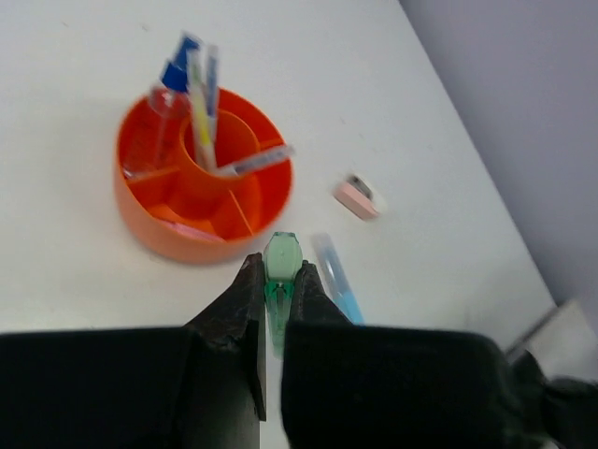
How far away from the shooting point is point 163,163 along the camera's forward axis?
12.22 inches

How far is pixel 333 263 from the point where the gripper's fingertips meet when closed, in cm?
28.6

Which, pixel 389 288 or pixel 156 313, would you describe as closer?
pixel 156 313

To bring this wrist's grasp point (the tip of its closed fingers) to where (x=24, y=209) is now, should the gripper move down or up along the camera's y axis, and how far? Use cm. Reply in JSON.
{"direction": "up", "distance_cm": 3.3}

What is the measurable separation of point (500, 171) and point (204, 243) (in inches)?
24.73

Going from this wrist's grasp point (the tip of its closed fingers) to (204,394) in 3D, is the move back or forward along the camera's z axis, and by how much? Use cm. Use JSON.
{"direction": "back", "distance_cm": 10.1}

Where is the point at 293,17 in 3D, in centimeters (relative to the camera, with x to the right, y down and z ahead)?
(-0.8, -32.6, 56.4)

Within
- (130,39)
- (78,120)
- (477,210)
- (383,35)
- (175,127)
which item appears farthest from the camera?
(383,35)

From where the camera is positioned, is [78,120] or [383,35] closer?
[78,120]

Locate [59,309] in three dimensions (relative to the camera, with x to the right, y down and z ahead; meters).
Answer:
(-0.197, 0.067, 0.298)

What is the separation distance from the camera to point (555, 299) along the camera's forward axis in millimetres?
676

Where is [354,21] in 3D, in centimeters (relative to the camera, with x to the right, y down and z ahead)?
(9.7, -35.9, 63.6)

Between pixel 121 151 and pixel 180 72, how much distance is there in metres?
0.075

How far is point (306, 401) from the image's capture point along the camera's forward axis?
0.031 metres

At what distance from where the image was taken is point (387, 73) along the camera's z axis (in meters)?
0.630

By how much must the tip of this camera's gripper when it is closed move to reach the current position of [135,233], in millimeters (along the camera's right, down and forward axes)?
(-136, -12, 166)

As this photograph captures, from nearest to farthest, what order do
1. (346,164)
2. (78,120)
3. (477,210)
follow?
(78,120)
(346,164)
(477,210)

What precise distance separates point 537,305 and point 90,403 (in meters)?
0.722

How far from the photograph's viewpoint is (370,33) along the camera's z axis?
0.647m

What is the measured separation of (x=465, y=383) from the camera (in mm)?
30

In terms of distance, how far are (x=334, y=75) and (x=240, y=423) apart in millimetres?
566

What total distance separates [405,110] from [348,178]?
227mm

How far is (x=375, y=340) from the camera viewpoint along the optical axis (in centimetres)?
3.3

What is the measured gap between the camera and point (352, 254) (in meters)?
0.460

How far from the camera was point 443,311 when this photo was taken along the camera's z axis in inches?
19.70

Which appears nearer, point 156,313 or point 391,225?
point 156,313

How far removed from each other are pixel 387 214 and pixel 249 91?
24.8 centimetres
